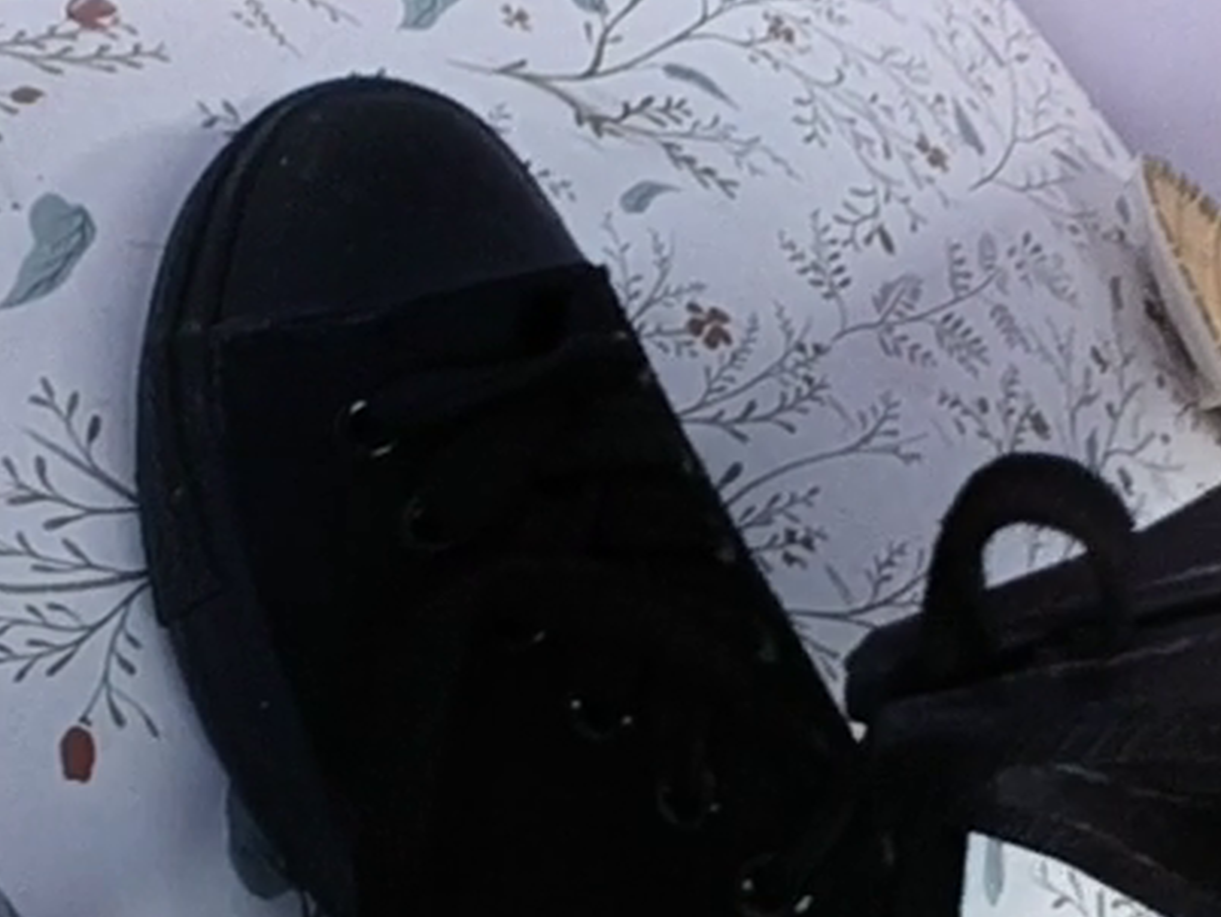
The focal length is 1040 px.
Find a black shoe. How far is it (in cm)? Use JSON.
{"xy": [523, 724], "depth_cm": 13.6}
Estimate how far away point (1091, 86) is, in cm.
53.4
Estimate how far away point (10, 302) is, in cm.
15.4
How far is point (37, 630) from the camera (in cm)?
14.1
